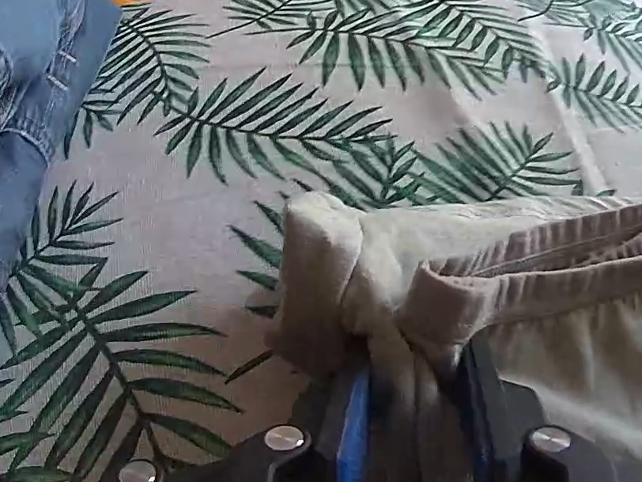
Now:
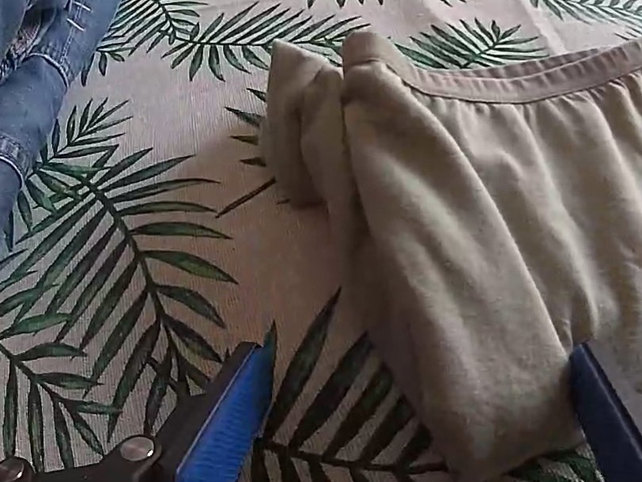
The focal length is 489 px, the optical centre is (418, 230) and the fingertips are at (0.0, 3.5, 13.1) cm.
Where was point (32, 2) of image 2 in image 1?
[2, 91]
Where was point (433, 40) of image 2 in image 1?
[461, 152]
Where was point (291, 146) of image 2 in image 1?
[310, 326]
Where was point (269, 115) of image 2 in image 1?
[283, 277]
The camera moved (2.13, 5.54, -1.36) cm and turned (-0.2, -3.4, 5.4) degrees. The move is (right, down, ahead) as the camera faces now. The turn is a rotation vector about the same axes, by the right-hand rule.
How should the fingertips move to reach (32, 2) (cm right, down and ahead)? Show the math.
In image 1: (2, 91)
Lens distortion: too large to triangulate
Depth ≈ 12.7 cm
Right of the camera ≈ -14.7 cm
Down from the camera ≈ -8.6 cm
Offset = (right, down, depth) - fingertips = (-14.7, -8.6, 12.7) - (0.0, 3.5, 13.1) = (-14.7, -12.1, -0.4) cm
Is that point where the fingertips would close? no
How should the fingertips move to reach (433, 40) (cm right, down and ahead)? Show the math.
In image 1: (461, 152)
Lens distortion: too large to triangulate
Depth ≈ 22.9 cm
Right of the camera ≈ 0.7 cm
Down from the camera ≈ -9.3 cm
Offset = (right, down, depth) - fingertips = (0.7, -9.3, 22.9) - (0.0, 3.5, 13.1) = (0.7, -12.8, 9.8) cm
Is that point where the fingertips would close? no
